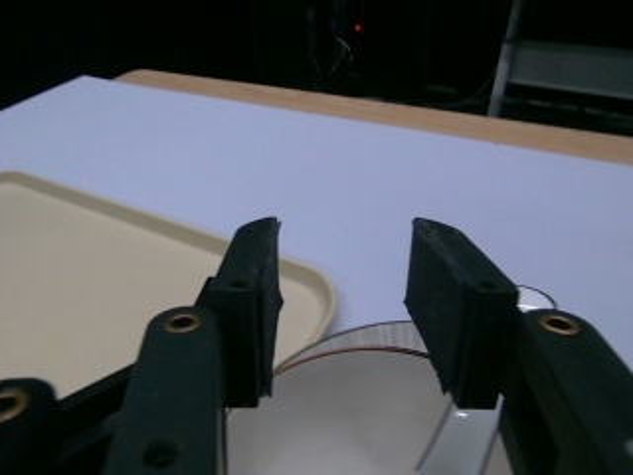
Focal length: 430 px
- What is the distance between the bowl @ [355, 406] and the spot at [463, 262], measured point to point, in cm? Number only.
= 8.8
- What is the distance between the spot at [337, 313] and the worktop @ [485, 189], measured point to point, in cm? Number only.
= 17.2
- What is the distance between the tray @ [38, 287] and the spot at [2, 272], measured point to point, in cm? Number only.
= 4.1
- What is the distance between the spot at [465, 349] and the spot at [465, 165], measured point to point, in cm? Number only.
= 32.5
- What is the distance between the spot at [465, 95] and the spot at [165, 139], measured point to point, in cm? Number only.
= 147.3
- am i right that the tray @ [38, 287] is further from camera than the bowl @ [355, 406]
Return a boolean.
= True
